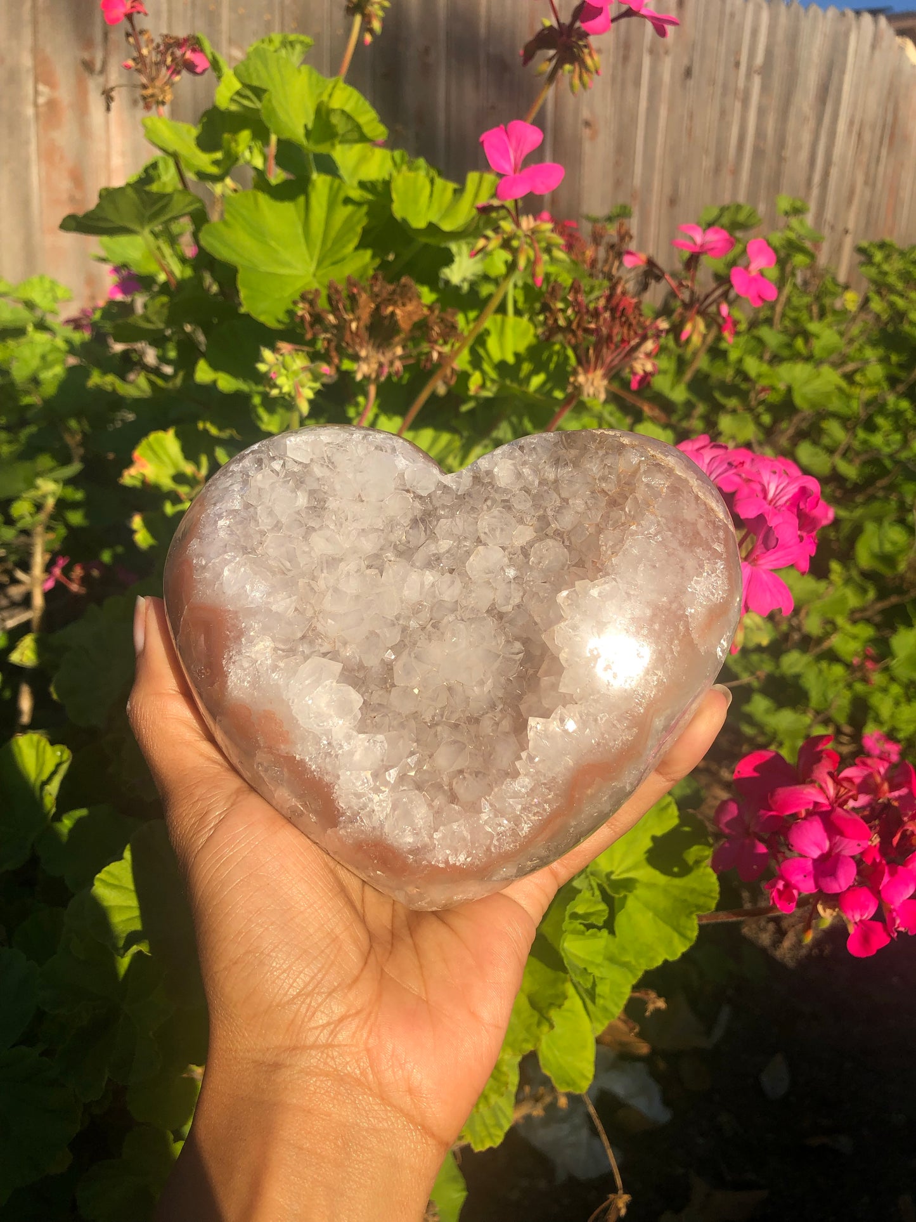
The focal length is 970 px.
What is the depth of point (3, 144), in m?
0.708
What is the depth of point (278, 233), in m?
0.448
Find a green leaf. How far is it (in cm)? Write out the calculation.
Pixel: (288, 245)
Opposite edges: (217, 258), (364, 222)
Size in pixels = √((364 − 217)² + (258 − 222)²) = 151 px
Real size ≈ 6.9 cm
Distance from the camera = focal length × real size / size in pixels = 970 × 6.9 / 151 = 44.3 cm
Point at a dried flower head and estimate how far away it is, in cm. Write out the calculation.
Pixel: (376, 326)
Opposite edges: (298, 318), (458, 335)
Size in pixels = √((458 − 298)² + (335 − 318)²) = 161 px
Real size ≈ 6.3 cm
Distance from the camera = focal length × real size / size in pixels = 970 × 6.3 / 161 = 38.0 cm
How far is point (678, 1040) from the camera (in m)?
0.490
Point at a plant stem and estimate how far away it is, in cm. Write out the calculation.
Pixel: (35, 604)
Opposite edges: (23, 726), (48, 499)
Size in pixels = √((48 − 23)² + (726 − 499)²) = 228 px
Real size ≈ 12.4 cm
Distance from the camera = focal length × real size / size in pixels = 970 × 12.4 / 228 = 52.8 cm
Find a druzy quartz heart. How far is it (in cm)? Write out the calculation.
Pixel: (453, 642)
Opposite edges: (184, 661), (736, 617)
Size in pixels = √((736 − 184)² + (661 − 617)²) = 554 px
Real size ≈ 16.3 cm
Distance from the camera = focal length × real size / size in pixels = 970 × 16.3 / 554 = 28.5 cm
